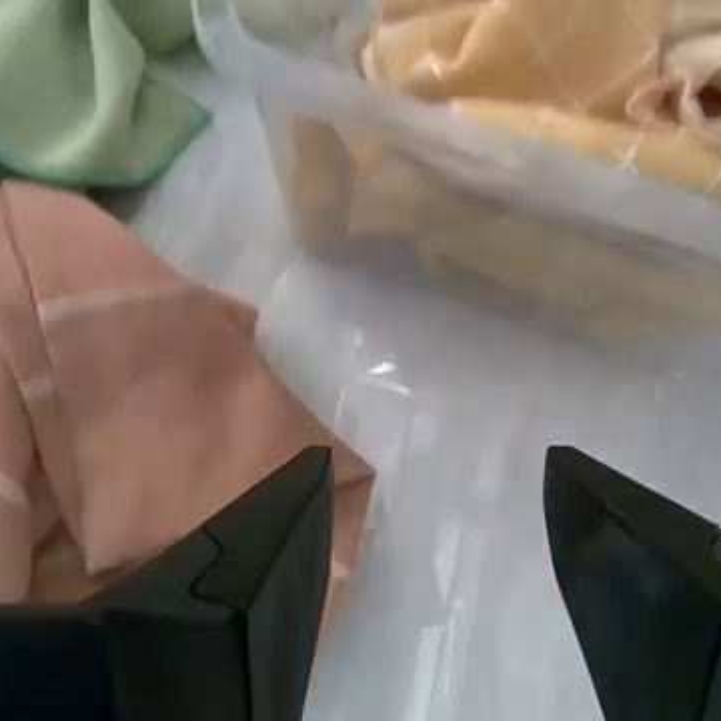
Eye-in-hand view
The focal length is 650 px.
Operator: Compute the lateral displacement of the salmon pink towel at (45,403) from the center of the fingertips. In cm, please.
Robot: left 14.0 centimetres
Operator: Robot self-check: advance 29 centimetres in gripper direction; still short of the salmon pink towel at (45,403)? (Y/N)
Robot: N
